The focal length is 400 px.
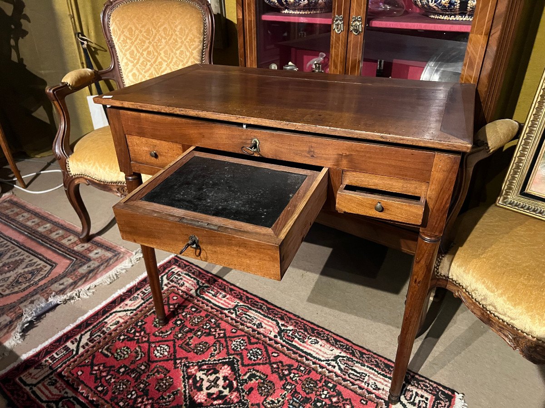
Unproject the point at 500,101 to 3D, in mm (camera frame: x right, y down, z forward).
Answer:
(875, -394, 1538)

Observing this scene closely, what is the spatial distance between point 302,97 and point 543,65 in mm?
952

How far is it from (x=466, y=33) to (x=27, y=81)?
2691mm

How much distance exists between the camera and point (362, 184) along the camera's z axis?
102cm

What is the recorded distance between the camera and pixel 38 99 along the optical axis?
2.79 m

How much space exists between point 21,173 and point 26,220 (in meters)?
0.67

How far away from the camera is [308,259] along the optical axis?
1.93 metres

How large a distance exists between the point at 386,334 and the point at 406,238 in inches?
14.9

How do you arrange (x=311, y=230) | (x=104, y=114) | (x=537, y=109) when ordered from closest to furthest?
(x=537, y=109)
(x=311, y=230)
(x=104, y=114)

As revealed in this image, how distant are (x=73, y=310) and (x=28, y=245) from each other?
0.63 m

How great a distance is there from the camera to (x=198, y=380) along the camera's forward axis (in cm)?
136

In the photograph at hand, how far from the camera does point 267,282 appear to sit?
177 cm

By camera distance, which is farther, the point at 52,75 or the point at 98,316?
the point at 52,75

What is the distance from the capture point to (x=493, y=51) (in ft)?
4.18

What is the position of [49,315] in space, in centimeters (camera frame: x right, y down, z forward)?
(-91, 46, 163)

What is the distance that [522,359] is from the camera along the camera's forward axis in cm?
142

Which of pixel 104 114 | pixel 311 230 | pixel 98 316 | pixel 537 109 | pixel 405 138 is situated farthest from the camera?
pixel 104 114

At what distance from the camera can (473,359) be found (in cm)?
142

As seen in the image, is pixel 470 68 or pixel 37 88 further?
pixel 37 88

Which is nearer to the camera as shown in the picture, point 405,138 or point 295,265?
point 405,138

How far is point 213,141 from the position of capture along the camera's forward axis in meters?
1.14

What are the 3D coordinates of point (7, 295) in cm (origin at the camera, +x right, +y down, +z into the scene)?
(-115, 40, 174)

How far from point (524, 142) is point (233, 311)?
1202 millimetres
